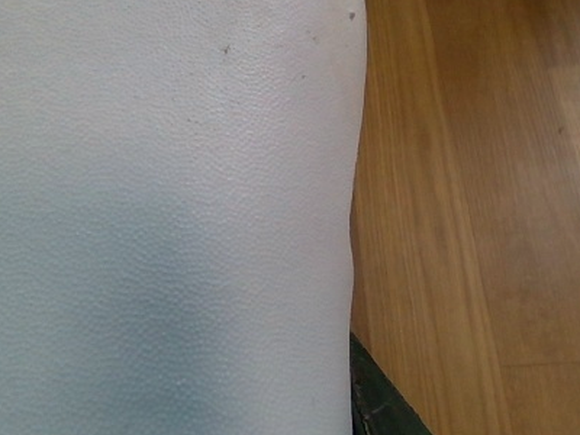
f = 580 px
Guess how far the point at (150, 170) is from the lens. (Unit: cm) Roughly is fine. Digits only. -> 7
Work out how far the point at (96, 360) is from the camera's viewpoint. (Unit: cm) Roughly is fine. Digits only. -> 6
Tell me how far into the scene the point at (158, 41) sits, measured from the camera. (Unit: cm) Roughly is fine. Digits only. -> 7
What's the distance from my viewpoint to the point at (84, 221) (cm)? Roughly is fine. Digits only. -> 6
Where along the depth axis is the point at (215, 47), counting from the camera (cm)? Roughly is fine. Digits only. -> 7
